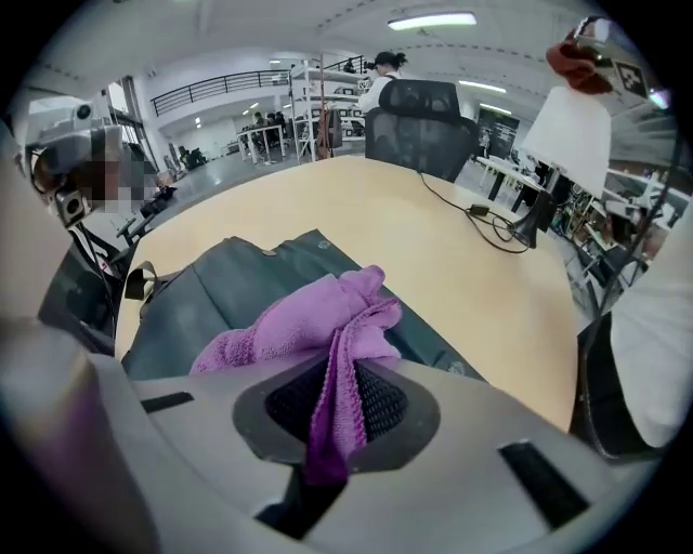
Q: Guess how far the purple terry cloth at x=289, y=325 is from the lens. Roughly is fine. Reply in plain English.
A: The photo places the purple terry cloth at x=289, y=325 at a depth of 10cm.
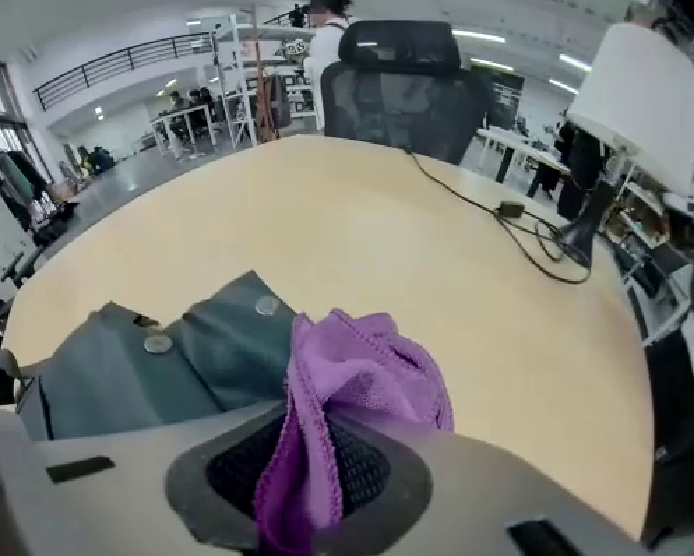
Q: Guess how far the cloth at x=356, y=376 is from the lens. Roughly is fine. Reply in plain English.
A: The photo places the cloth at x=356, y=376 at a depth of 10cm.
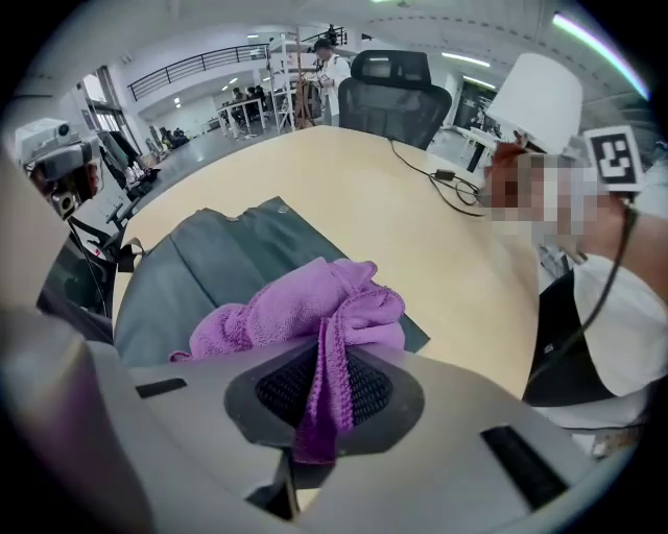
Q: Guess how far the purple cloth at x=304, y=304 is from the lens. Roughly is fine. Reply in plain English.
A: The photo places the purple cloth at x=304, y=304 at a depth of 11cm.
